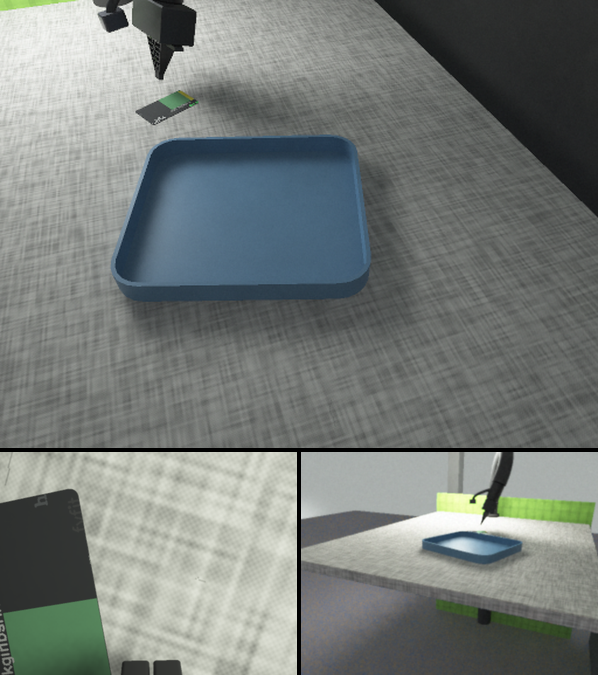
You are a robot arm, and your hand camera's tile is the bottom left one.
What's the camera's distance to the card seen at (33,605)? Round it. about 12 cm
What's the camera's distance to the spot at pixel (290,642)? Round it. about 11 cm
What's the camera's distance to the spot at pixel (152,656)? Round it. about 11 cm
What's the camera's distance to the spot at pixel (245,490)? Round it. about 11 cm
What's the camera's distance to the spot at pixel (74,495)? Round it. about 11 cm
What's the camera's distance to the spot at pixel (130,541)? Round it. about 11 cm
